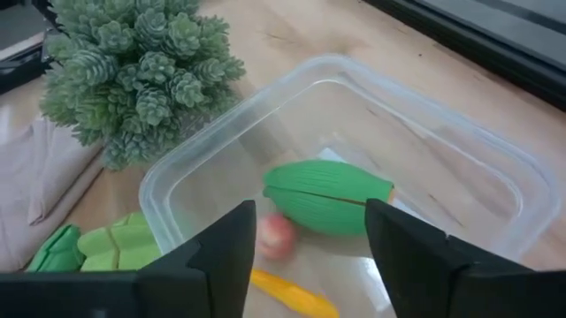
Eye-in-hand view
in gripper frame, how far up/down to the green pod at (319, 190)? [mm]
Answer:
The gripper's vertical error to the green pod at (319, 190), expressed in its own frame, is 23 millimeters down.
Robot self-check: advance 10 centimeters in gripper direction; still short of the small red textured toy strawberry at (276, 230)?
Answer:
nope
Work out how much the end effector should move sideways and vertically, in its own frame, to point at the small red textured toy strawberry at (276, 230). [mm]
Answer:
To center the small red textured toy strawberry at (276, 230) on the tool axis, the gripper moves 16 millimeters to the left and 64 millimeters down.
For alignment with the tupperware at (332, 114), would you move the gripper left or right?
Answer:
Easy: right.
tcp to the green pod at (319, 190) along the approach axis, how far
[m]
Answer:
0.061 meters along the approach axis.
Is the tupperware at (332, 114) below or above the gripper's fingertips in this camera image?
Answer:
In the camera image, the tupperware at (332, 114) is above the gripper's fingertips.
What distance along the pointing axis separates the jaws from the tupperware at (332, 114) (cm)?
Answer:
17.3 centimeters in the pointing direction.
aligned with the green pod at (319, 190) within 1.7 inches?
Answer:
yep
